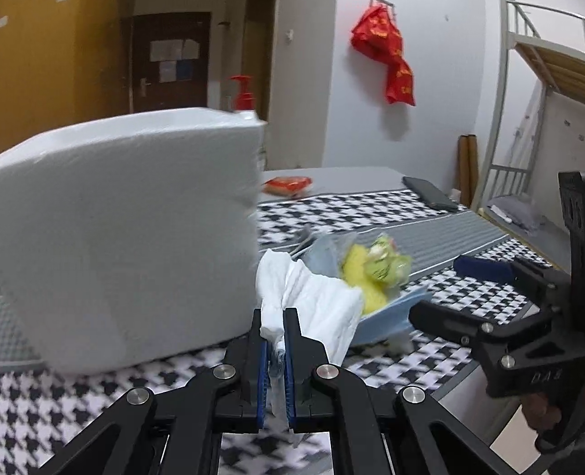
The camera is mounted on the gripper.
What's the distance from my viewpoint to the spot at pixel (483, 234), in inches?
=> 17 in
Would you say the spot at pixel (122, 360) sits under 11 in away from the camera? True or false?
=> true
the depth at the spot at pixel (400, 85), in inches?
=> 54 in
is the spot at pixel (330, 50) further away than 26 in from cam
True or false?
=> true
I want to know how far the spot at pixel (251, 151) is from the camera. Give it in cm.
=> 14 cm
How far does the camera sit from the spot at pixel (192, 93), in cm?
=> 323 cm
